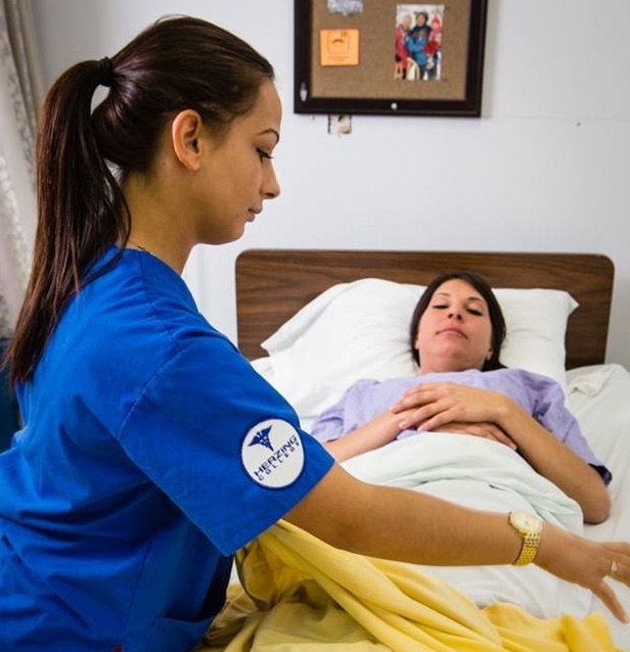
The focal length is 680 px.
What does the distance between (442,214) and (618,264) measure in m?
0.62

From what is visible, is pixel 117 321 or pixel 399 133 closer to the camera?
pixel 117 321

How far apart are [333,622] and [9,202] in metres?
1.66

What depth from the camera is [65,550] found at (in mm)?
767

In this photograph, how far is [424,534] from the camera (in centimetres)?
77

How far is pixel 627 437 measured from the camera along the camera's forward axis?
1763 mm

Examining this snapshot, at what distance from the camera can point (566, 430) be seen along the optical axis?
5.06 feet

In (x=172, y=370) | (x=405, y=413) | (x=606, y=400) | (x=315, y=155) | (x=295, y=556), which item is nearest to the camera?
(x=172, y=370)

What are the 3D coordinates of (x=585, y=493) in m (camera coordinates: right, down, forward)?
(0.55, 0.34, 1.40)

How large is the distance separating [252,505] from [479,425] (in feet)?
2.82

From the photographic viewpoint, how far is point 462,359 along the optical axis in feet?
5.70

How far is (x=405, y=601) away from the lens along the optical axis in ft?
2.78

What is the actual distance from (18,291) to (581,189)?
1.84m

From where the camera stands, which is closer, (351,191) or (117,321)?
(117,321)

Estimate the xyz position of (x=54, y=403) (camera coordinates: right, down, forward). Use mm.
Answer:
(-275, 82, 723)

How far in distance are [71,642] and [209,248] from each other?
1720 millimetres

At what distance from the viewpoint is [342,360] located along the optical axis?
6.46ft

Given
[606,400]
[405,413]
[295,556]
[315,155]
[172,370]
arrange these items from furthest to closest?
[315,155], [606,400], [405,413], [295,556], [172,370]

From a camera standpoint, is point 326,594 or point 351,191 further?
point 351,191

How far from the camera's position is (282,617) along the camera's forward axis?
2.92ft

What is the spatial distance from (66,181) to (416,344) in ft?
4.01

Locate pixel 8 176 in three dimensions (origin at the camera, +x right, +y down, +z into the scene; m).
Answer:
(-0.91, -0.44, 2.03)

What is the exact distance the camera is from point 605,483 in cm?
149
